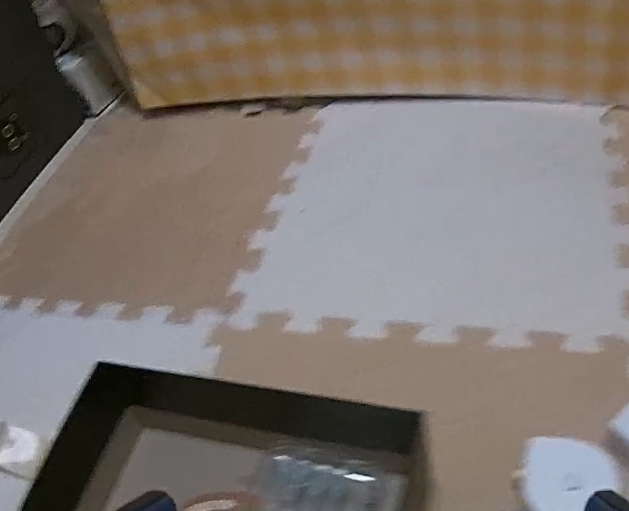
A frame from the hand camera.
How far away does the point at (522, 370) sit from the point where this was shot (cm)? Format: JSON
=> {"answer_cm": 36.4}
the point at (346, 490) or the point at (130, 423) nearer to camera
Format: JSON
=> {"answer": "point at (346, 490)"}
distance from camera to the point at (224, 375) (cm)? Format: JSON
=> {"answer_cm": 41.3}
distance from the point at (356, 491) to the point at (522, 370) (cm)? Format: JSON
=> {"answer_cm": 13.0}
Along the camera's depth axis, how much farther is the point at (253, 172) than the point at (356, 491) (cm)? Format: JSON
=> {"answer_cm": 26.9}
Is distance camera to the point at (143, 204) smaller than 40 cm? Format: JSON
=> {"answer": false}
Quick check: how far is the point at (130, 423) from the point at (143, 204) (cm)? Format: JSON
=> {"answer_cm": 26.1}
